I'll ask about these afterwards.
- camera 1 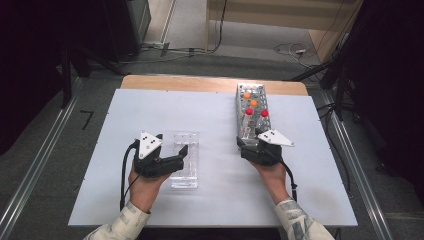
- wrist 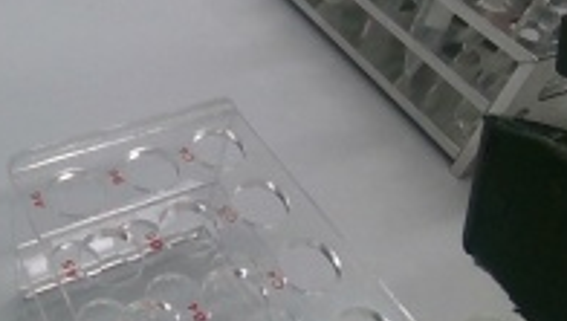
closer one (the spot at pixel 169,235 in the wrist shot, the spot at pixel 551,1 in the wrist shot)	The spot at pixel 169,235 in the wrist shot
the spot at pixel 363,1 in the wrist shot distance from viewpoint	345 mm
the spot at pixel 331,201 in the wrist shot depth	293 mm
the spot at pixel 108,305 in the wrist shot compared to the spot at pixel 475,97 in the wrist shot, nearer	The spot at pixel 108,305 in the wrist shot
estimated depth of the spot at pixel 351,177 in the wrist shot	307 mm
